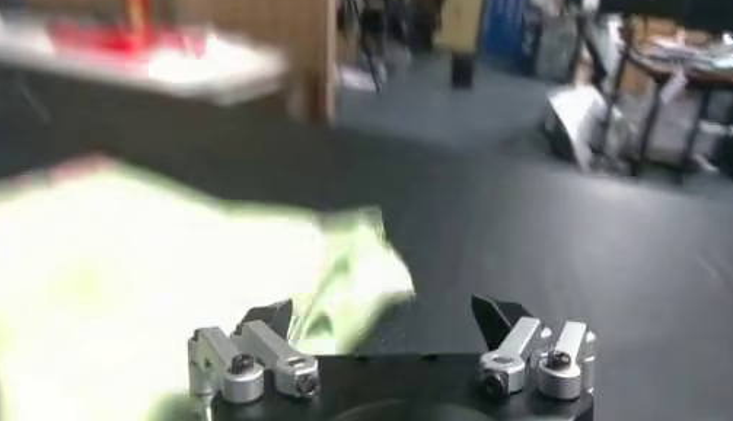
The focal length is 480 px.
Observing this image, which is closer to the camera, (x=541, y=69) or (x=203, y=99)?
(x=203, y=99)

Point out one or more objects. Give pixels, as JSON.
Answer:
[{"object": "shirt", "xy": [96, 284]}]

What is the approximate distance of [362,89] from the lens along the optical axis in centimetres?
457.8

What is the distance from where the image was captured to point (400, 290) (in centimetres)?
31.7

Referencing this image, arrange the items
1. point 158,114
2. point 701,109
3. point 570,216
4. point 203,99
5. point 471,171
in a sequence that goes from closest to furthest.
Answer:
point 570,216
point 471,171
point 158,114
point 203,99
point 701,109

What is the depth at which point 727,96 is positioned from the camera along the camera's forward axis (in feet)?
10.524

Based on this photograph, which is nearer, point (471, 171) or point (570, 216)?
point (570, 216)

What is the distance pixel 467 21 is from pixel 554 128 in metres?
4.469

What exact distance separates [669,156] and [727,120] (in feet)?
1.559

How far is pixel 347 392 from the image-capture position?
0.506ft

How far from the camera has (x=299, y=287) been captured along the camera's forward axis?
0.984 ft

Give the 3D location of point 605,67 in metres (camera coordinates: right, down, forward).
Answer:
(1.709, -1.020, 3.395)

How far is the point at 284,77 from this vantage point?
3.792 ft

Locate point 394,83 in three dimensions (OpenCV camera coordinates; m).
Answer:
(0.291, -1.328, 4.994)

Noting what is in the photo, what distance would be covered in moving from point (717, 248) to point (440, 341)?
0.291m

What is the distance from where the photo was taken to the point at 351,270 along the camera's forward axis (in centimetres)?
32.5

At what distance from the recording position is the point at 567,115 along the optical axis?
298.9 cm

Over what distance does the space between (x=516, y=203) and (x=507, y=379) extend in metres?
0.330
